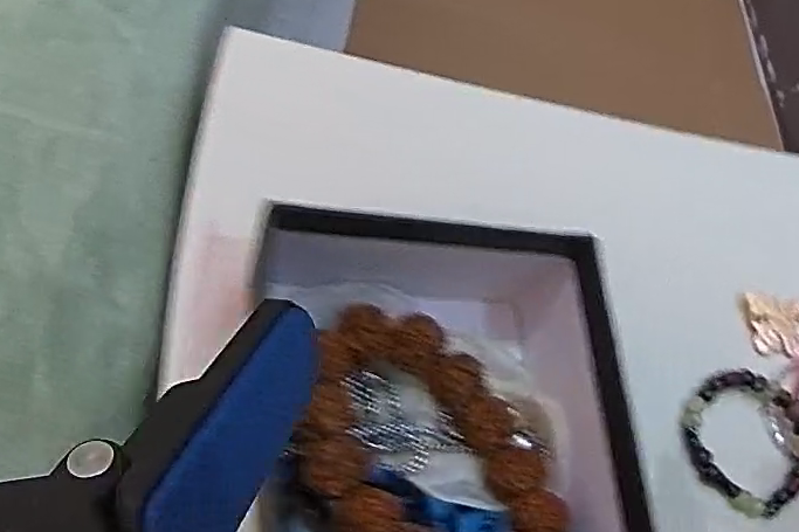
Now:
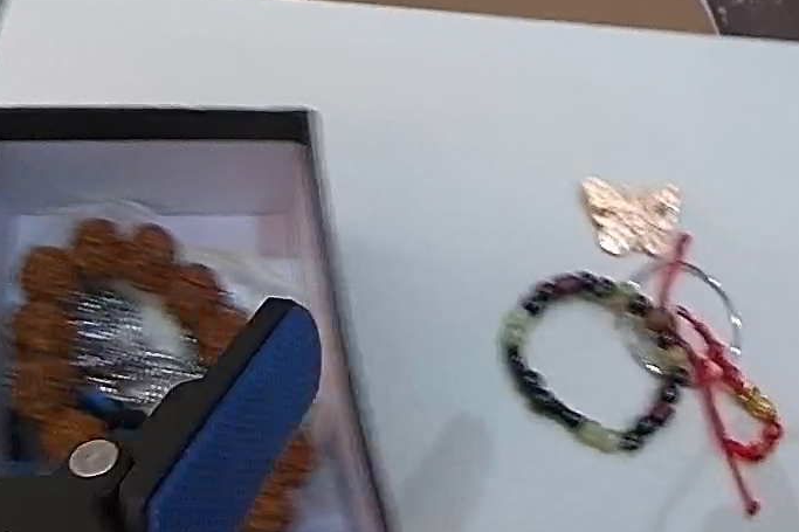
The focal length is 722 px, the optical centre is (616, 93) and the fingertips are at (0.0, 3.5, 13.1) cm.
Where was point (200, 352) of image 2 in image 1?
[456, 427]
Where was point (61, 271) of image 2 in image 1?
[340, 355]
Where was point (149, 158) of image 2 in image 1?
[428, 257]
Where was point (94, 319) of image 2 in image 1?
[361, 396]
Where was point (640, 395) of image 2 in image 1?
[779, 472]
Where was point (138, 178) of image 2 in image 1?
[404, 268]
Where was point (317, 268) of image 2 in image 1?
[588, 369]
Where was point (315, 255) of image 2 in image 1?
[590, 359]
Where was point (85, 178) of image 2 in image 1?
[360, 265]
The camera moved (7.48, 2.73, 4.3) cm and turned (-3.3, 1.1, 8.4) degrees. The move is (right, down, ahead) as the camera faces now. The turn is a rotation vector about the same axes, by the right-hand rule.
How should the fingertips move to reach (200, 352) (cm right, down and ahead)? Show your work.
Same point in image 1: (456, 427)
Lens distortion: too large to triangulate
Depth: about 16.3 cm
Right of the camera: about -11.3 cm
Down from the camera: about 7.0 cm
From the fingertips = (right, down, depth) - fingertips = (-11.3, 7.0, 16.3) - (0.0, 3.5, 13.1) = (-11.3, 3.5, 3.2) cm
If I closed now, would that point be between the fingertips? no
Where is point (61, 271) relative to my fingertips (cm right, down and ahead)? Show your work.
Same point in image 1: (340, 355)
Lens distortion: too large to triangulate
Depth: about 14.3 cm
Right of the camera: about -14.5 cm
Down from the camera: about 4.7 cm
From the fingertips = (right, down, depth) - fingertips = (-14.5, 4.7, 14.3) - (0.0, 3.5, 13.1) = (-14.5, 1.2, 1.2) cm
If I closed now, would that point be between the fingertips? no
